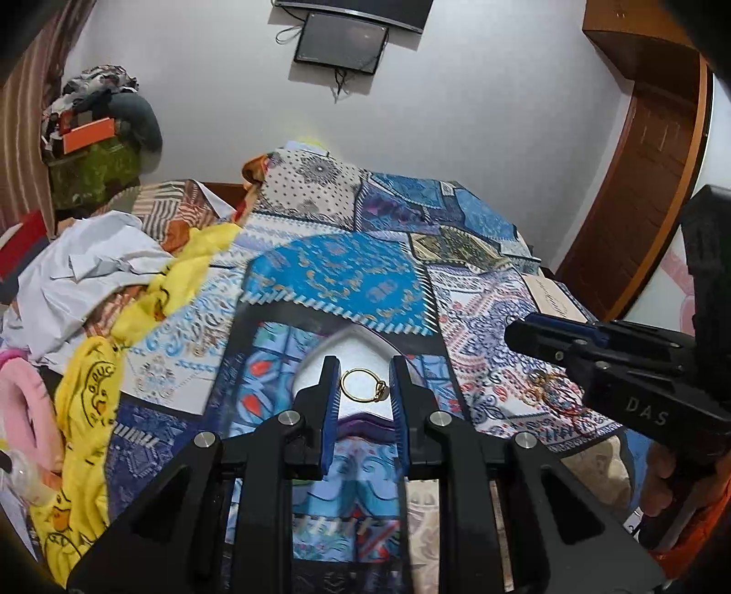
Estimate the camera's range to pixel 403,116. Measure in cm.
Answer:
126.2 centimetres.
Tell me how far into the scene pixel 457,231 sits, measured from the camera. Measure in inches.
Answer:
23.5 inches.
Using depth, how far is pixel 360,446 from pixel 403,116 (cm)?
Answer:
151.9 centimetres.
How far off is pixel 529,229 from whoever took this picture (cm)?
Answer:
182.6 centimetres.
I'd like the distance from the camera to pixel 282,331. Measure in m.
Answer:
0.246 metres.
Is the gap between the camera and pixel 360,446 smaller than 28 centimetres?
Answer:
Yes.
